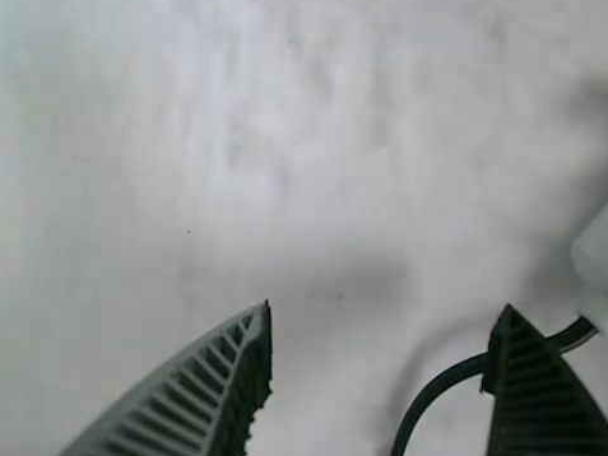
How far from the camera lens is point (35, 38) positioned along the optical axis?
190 mm

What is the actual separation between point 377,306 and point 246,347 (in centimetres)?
6.1

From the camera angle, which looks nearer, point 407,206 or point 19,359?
point 407,206

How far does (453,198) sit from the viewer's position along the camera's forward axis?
0.158 meters

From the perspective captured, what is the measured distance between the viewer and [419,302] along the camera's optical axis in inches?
6.21

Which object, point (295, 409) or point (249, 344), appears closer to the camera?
point (249, 344)

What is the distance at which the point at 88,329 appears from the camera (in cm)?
17.8

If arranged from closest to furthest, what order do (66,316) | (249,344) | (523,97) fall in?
(249,344) → (523,97) → (66,316)

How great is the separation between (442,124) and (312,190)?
4.1 cm

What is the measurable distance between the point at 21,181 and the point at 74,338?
0.054 metres

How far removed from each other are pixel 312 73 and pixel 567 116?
0.071m

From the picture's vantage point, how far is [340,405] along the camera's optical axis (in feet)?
0.525

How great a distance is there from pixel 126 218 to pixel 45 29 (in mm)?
70

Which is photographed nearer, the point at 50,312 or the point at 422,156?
the point at 422,156

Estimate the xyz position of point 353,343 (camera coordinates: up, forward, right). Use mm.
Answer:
(-32, 161, 14)

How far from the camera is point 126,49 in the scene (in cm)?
18.3

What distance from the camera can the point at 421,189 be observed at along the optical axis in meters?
0.160

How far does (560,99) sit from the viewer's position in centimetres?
15.4

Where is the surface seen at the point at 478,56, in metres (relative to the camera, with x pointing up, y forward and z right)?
(0.048, 0.160, 0.049)

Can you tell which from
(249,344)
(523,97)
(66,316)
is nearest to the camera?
(249,344)

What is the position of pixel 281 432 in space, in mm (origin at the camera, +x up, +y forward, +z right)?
(-57, 163, -6)

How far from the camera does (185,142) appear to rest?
176 mm

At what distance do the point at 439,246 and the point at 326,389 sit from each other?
5.0cm
